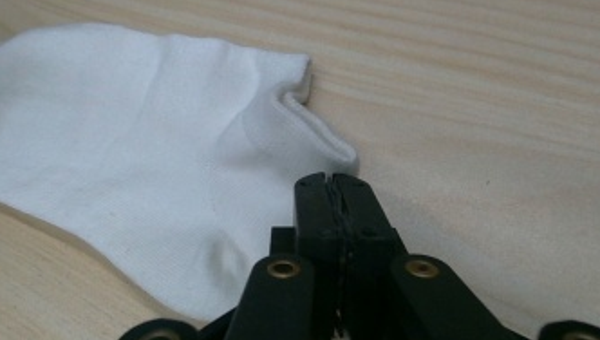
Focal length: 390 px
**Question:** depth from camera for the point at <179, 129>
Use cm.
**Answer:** 12.4 centimetres

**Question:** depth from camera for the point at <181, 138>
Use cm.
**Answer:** 12.1 centimetres

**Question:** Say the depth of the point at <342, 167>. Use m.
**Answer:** 0.102 metres

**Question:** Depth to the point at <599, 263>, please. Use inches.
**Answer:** 3.9 inches

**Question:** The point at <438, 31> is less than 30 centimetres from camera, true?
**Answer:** yes

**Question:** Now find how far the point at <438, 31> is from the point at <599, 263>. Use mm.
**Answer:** 87 millimetres

